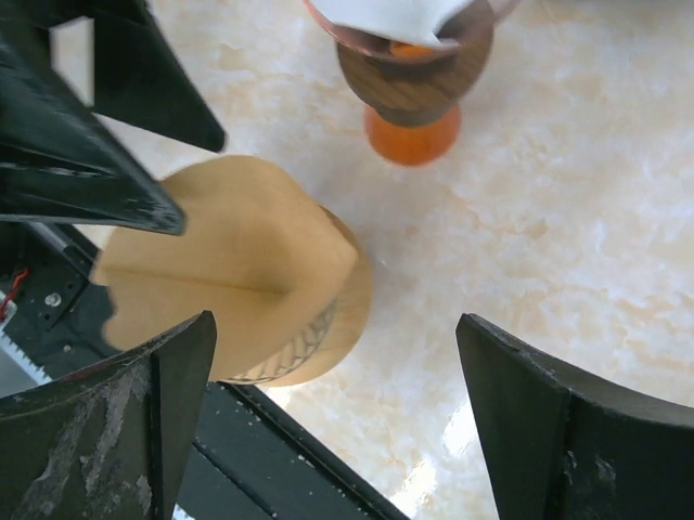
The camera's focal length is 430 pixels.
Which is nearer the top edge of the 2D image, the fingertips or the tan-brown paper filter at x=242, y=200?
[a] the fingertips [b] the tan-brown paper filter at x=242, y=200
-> b
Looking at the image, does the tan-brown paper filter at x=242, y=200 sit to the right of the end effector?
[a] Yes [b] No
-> b
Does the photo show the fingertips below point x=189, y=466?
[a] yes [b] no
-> b
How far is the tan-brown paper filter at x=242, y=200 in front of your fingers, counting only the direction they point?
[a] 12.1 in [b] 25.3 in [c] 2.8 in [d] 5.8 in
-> c
